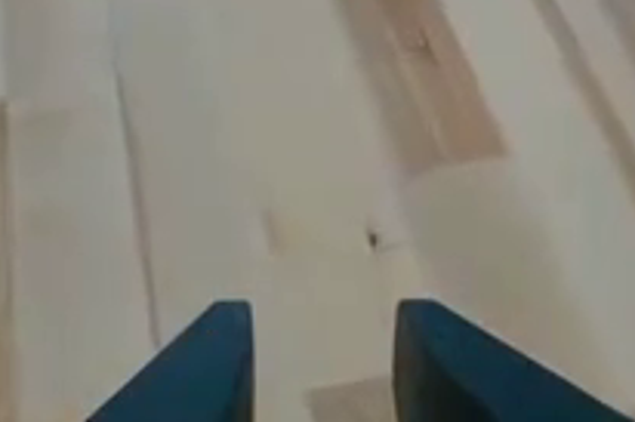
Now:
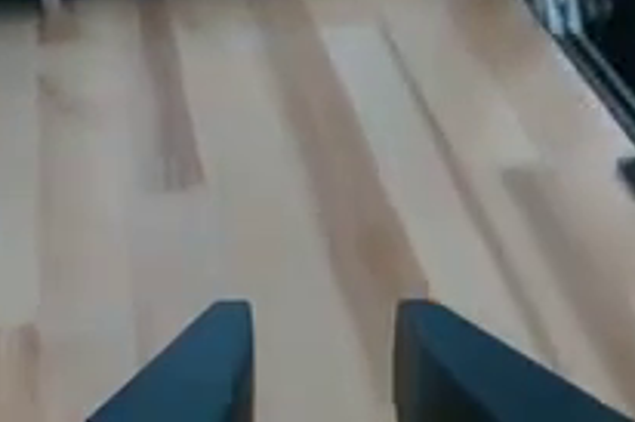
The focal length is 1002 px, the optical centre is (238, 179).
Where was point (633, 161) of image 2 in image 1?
out of view
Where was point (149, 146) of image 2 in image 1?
out of view
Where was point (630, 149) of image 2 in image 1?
out of view
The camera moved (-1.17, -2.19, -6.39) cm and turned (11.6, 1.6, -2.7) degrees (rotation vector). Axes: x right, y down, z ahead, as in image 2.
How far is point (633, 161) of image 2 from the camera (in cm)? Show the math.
Match in image 1: out of view, so can't triangulate
Estimated depth ≈ 51.7 cm
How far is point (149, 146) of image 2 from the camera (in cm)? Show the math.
Match in image 1: out of view, so can't triangulate
Estimated depth ≈ 55.0 cm
